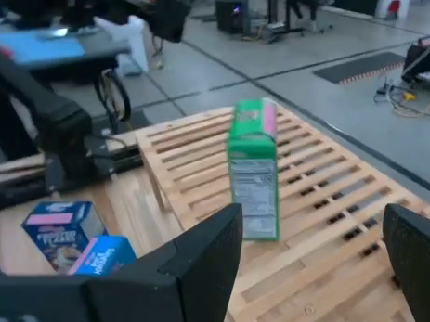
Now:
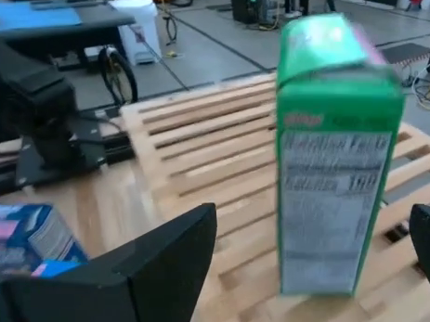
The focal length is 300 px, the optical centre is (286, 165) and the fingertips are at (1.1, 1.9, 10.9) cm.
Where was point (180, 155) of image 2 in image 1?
[180, 166]
